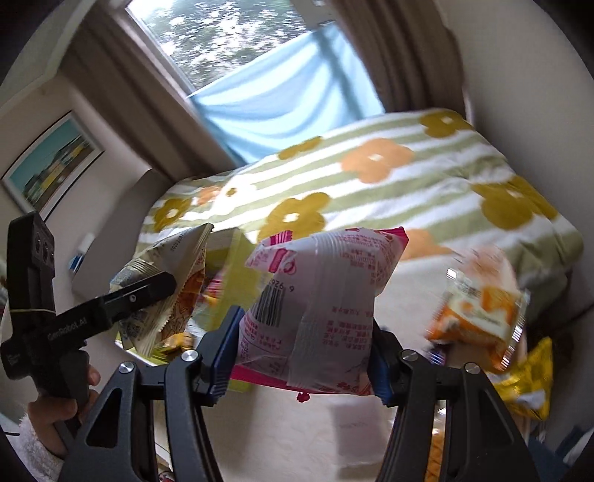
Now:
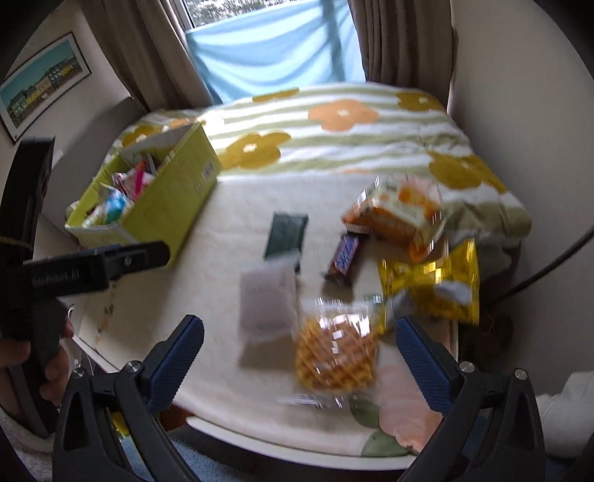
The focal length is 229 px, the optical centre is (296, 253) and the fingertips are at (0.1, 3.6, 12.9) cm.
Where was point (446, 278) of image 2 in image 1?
[526, 391]
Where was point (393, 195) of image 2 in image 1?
[475, 302]
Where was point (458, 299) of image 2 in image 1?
[533, 406]
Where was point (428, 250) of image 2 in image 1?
[508, 351]
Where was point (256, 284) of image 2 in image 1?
[348, 419]
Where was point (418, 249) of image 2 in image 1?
[500, 354]
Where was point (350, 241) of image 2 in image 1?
[436, 355]
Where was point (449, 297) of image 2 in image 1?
[527, 406]
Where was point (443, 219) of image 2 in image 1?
[521, 311]
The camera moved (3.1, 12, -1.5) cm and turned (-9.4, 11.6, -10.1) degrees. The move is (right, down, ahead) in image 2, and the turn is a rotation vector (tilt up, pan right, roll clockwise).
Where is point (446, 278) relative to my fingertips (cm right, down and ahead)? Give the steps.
In image 1: (526, 391)
Lens distortion: too large to triangulate
Depth by eye ≈ 17.8 cm
Right of the camera ≈ 13.9 cm
Down from the camera ≈ 2.3 cm
Offset = (right, down, depth) − fingertips = (13.9, 2.3, 17.8) − (0.1, 3.6, 12.9) = (13.8, -1.3, 4.9) cm
Would closing now pinch that exact spot? no
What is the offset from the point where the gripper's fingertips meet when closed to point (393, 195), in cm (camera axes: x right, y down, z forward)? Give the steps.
In image 1: (475, 302)
Lens distortion: too large to triangulate
Depth by eye ≈ 25.3 cm
Right of the camera ≈ 11.7 cm
Down from the camera ≈ -7.1 cm
Offset = (right, down, depth) − fingertips = (11.7, -7.1, 25.3) − (0.1, 3.6, 12.9) = (11.6, -10.7, 12.4) cm
Would closing now pinch that exact spot? no
